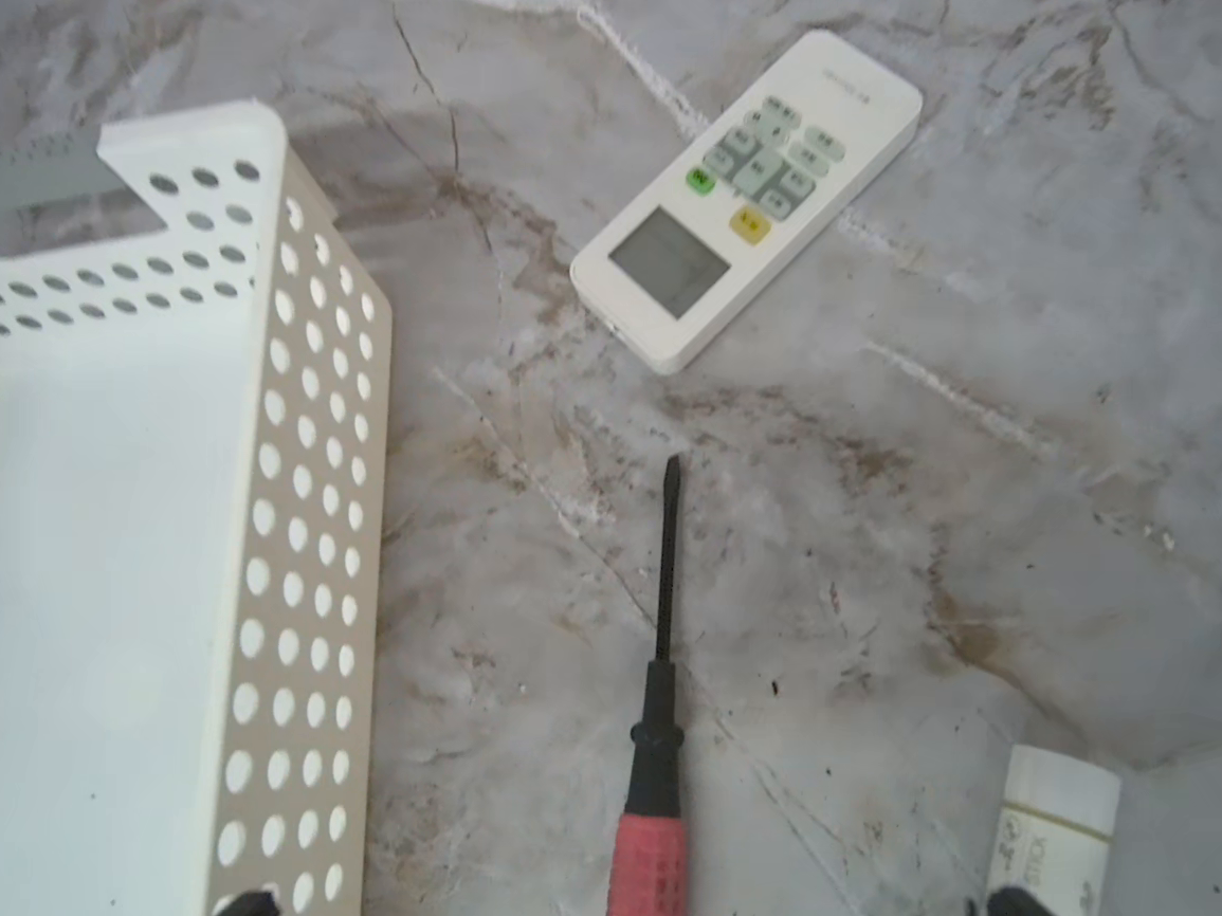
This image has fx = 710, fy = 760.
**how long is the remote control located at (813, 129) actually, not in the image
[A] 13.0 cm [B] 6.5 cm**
[A]

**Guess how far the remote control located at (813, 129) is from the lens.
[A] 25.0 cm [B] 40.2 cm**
[A]

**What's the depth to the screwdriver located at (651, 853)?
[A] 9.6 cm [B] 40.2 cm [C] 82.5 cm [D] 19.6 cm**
[D]

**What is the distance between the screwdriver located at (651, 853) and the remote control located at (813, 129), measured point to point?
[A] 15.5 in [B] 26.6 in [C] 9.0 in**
[C]

